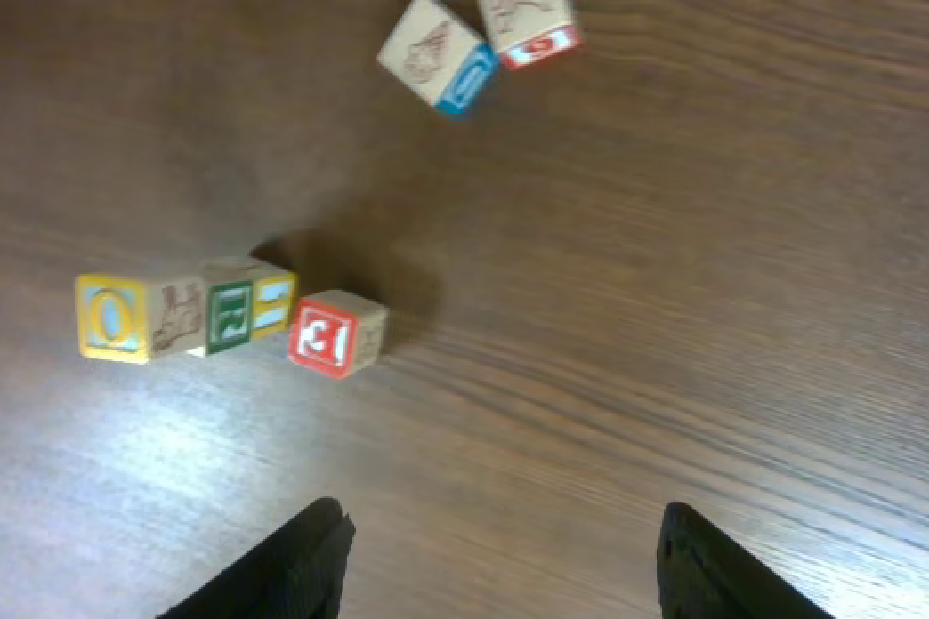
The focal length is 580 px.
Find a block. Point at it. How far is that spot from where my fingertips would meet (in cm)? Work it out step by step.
Where the fingertips would meet: pixel (497, 530), depth: about 9.5 cm
Block: pixel (339, 319), depth: about 25.0 cm
Ahead = object depth - fingertip depth = 25.0 - 9.5 = 15.5 cm
Right of the fingertips: about -6.9 cm
Down from the fingertips: about -3.4 cm
Total distance = sqrt(ahead^2 + right^2 + down^2) = sqrt(15.5^2 + (-6.9)^2 + (-3.4)^2) = 17.3 cm
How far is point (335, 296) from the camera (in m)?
0.268
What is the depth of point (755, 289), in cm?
23.4
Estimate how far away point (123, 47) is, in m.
0.288
